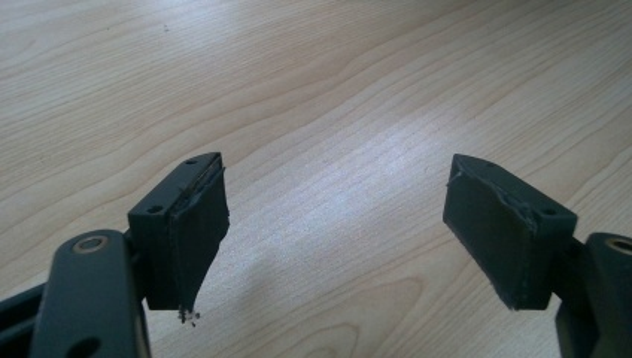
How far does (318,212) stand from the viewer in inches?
6.30

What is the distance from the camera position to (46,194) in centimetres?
15.5

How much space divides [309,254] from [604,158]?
0.592 feet

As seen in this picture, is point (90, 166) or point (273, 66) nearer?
point (90, 166)

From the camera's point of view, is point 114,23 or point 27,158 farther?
point 114,23

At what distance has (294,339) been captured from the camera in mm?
136

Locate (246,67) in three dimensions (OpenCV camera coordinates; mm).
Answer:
(-42, -68, 197)

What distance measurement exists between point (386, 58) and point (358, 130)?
2.38 inches

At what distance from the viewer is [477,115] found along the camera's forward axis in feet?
0.634

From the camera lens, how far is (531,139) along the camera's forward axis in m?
0.189

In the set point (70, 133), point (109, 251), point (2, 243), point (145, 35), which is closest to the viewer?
point (109, 251)

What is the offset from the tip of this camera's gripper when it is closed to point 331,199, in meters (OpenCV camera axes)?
(0.003, 0.015, 0.056)

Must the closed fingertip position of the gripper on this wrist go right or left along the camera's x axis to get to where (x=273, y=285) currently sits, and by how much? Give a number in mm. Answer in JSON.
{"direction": "left", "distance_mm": 24}

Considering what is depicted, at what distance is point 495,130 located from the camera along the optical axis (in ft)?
0.622

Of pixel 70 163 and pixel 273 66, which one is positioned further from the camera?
pixel 273 66

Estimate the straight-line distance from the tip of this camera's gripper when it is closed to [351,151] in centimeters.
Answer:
7.1

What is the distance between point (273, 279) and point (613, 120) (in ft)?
0.742

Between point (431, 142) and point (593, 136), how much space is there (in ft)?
0.337

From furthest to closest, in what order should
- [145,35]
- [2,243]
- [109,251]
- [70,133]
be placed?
1. [145,35]
2. [70,133]
3. [2,243]
4. [109,251]

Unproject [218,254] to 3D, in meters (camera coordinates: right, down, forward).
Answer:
(-0.045, 0.034, 0.148)

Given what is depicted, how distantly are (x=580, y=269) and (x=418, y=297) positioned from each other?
0.086 meters

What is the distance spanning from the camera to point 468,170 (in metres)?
0.096

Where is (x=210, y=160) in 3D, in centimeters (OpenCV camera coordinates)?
(-3.2, -0.6, 10.0)

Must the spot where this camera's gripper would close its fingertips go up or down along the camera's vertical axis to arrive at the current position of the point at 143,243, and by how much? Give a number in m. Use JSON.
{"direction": "down", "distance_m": 0.019}

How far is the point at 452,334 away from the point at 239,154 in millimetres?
132

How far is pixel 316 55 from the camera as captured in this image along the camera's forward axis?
0.205m

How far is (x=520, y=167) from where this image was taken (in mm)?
180
